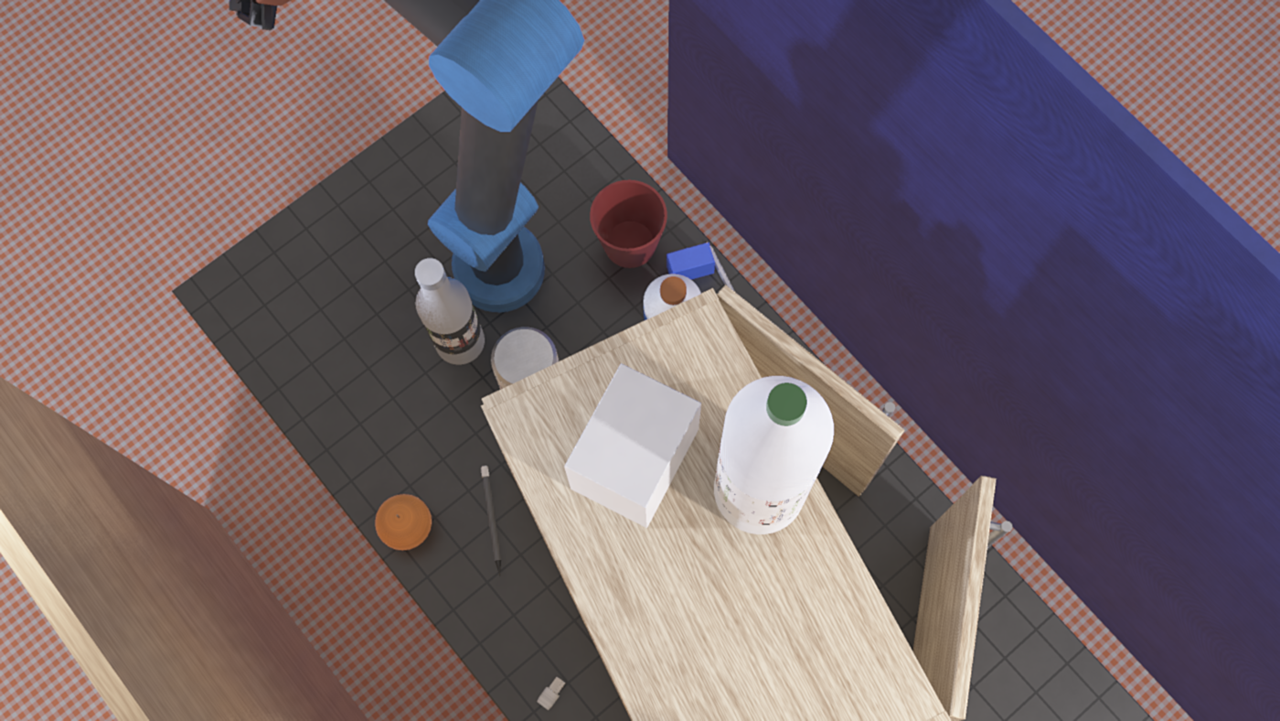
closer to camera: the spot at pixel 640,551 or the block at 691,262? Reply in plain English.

Measured from the camera, the closer of the spot at pixel 640,551 and the block at 691,262 is the spot at pixel 640,551.

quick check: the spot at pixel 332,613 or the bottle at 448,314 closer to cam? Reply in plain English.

For the spot at pixel 332,613 versus the bottle at 448,314, closer to the camera is the bottle at 448,314.

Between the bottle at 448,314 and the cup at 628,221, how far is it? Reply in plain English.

The distance from the cup at 628,221 to the bottle at 448,314 is 0.30 m.

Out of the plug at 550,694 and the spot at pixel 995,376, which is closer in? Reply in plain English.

In this photo, of the plug at 550,694 and the spot at pixel 995,376, the one closer to the camera is the plug at 550,694.

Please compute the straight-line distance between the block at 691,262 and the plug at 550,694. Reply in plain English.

Taking depth into account, the block at 691,262 and the plug at 550,694 are 0.53 m apart.

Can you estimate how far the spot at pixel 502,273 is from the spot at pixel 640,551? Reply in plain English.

Going straight from the spot at pixel 640,551 to the spot at pixel 502,273 covers 0.45 m.

